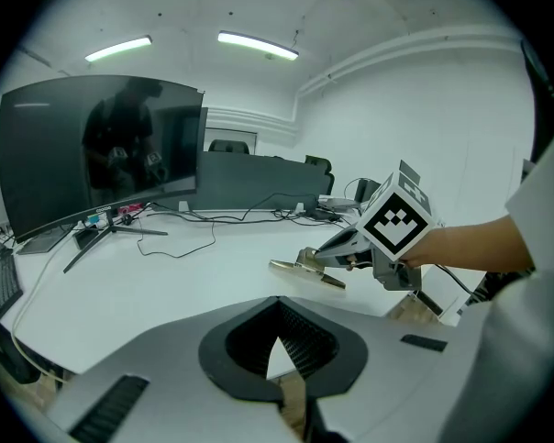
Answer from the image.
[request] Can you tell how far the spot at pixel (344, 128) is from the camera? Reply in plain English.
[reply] The range from the camera to the spot at pixel (344, 128) is 2.05 meters.
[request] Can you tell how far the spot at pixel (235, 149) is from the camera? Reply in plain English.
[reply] Along the camera's viewing axis, the spot at pixel (235, 149) is 1.15 meters out.
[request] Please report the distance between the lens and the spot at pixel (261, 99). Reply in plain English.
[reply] The estimated depth of the spot at pixel (261, 99) from the camera is 2.54 meters.
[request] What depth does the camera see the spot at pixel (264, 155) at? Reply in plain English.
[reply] The spot at pixel (264, 155) appears at a camera distance of 3.49 meters.
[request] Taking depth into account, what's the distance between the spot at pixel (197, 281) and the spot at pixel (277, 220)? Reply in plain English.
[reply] The estimated distance from the spot at pixel (277, 220) to the spot at pixel (197, 281) is 0.40 meters.
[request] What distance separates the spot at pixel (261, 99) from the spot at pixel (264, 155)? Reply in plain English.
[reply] The actual distance between the spot at pixel (261, 99) and the spot at pixel (264, 155) is close to 1.37 meters.
